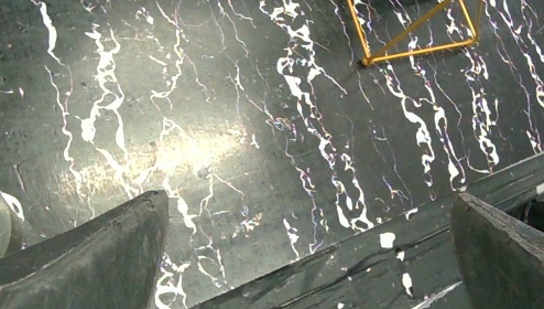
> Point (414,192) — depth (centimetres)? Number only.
56.7
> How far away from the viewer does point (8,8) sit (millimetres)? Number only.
451
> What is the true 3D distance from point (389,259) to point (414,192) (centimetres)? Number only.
8.9
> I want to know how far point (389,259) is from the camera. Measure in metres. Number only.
0.537
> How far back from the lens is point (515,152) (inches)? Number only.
25.5
